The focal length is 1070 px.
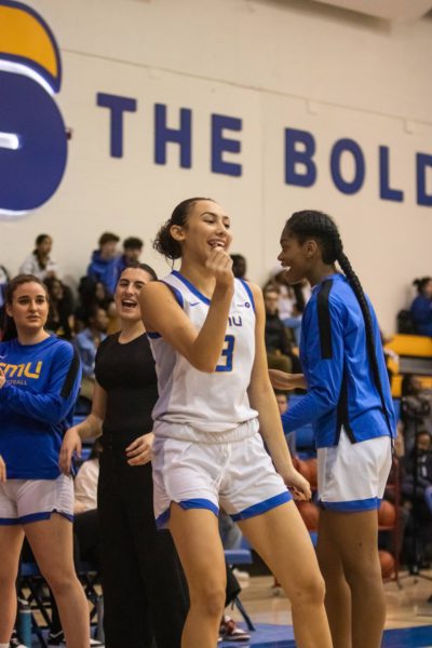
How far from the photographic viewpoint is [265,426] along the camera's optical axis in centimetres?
374

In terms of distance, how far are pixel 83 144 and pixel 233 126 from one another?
2.37 metres

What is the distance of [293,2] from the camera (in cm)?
1583

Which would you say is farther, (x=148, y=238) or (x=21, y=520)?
(x=148, y=238)

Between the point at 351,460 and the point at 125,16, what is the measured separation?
1123cm

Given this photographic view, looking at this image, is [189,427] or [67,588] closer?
[189,427]

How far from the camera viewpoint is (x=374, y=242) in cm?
1631

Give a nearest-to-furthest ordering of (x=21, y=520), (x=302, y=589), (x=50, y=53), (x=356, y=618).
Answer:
(x=302, y=589), (x=356, y=618), (x=21, y=520), (x=50, y=53)

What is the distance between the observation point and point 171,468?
3498 mm

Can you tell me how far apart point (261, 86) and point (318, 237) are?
37.7 ft

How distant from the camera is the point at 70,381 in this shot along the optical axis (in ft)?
16.4

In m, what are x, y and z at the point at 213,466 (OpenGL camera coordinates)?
(-0.01, -0.46, -3.49)

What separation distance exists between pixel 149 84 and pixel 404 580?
7300 millimetres

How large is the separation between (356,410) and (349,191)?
1231cm

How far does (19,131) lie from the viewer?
13.1 metres

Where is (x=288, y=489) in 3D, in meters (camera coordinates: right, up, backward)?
(0.26, -0.59, -3.81)

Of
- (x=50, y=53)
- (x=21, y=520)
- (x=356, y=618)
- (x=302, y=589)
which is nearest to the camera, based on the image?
(x=302, y=589)

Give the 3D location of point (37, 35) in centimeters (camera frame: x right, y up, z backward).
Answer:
(-221, 358, -1331)

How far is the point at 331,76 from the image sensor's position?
52.8 feet

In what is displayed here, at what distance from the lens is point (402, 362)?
15852mm

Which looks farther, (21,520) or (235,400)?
(21,520)

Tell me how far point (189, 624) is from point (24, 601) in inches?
132

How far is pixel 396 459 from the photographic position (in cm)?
1146
